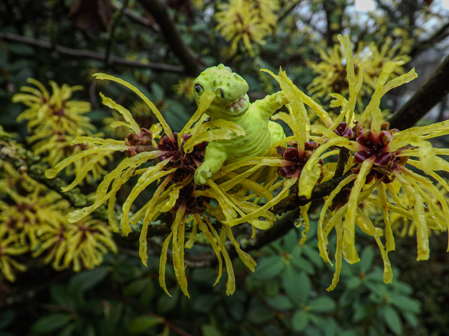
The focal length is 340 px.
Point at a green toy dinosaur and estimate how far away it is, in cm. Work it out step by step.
Pixel: (239, 115)
Edges: (229, 67), (237, 160)
Span in the image = sqrt((237 - 229)^2 + (160 - 67)^2) = 93 px
True span ≈ 3.5 cm
Depth = focal length * true span / span in the image = 340 * 3.5 / 93 = 12.8 cm
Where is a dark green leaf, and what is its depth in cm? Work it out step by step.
Pixel: (296, 285)
Edges: (288, 265), (303, 304)
Span in the image = sqrt((303 - 288)^2 + (304 - 265)^2) = 42 px
True span ≈ 3.8 cm
Depth = focal length * true span / span in the image = 340 * 3.8 / 42 = 30.8 cm
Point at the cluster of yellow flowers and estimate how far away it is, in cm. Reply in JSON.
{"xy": [281, 173], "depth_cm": 12.8}
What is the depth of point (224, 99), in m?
0.12
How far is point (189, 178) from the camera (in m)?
0.14
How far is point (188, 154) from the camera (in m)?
0.14
